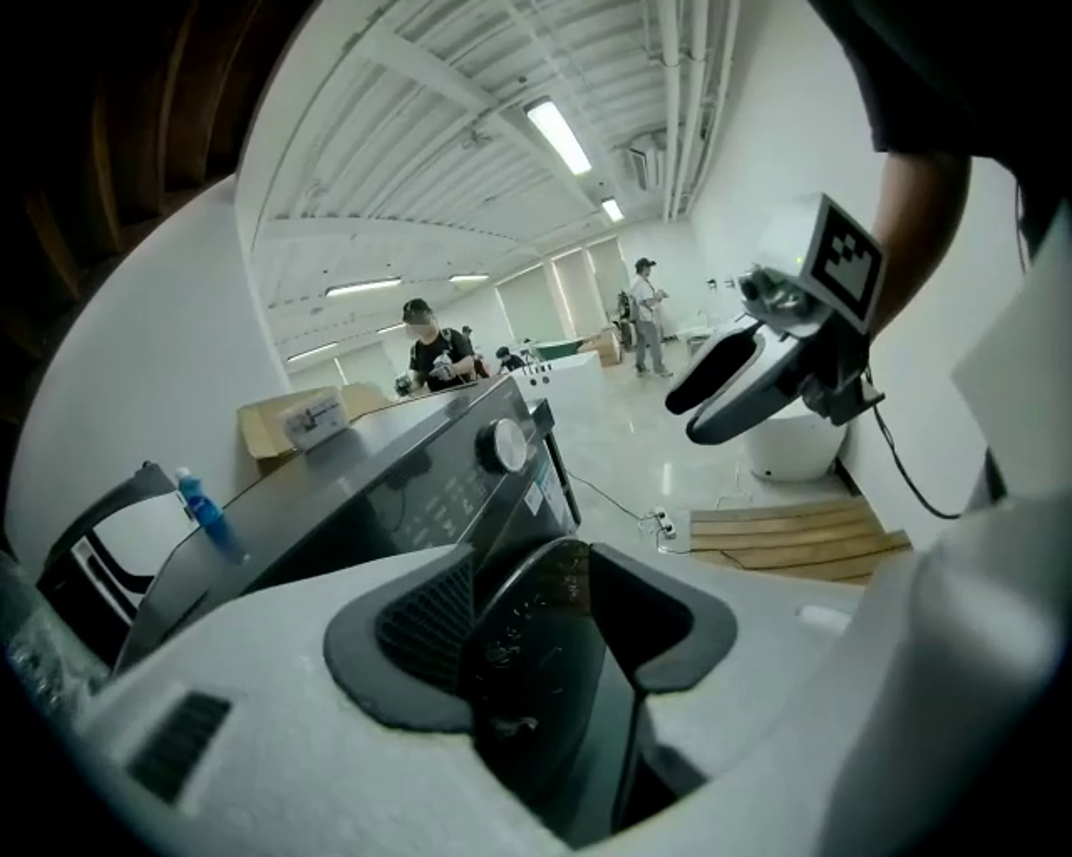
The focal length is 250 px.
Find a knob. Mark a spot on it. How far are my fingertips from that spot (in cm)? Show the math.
Where the fingertips would meet: at (554, 538), depth ≈ 11.0 cm
Knob: at (503, 444), depth ≈ 28.7 cm
Forward = object depth - fingertip depth = 28.7 - 11.0 = 17.7 cm
Right of the fingertips ≈ -4.7 cm
Down from the fingertips ≈ -2.8 cm
Straight-line distance = sqrt(forward^2 + right^2 + down^2) = sqrt(17.7^2 + (-4.7)^2 + (-2.8)^2) = 18.5 cm
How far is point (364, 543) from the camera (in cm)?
15.1
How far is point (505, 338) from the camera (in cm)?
557.4
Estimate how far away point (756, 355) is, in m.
0.14
